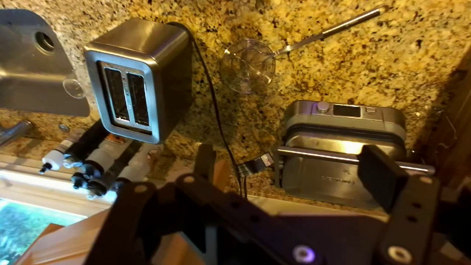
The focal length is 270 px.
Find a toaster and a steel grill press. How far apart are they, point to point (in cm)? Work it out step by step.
Toaster: pixel (125, 84), depth ≈ 63.2 cm
Steel grill press: pixel (331, 176), depth ≈ 69.8 cm
Gap in the image plane ≈ 55.3 cm
Depth gap = 69.8 - 63.2 = 6.6 cm
Distance = √(gap in the image plane² + depth gap²) = √(55.3² + 6.6²) = 55.7 cm
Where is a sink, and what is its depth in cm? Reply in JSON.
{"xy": [33, 84], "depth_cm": 115.3}
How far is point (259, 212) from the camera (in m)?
0.090
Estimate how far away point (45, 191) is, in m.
1.040
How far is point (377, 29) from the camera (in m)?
0.604
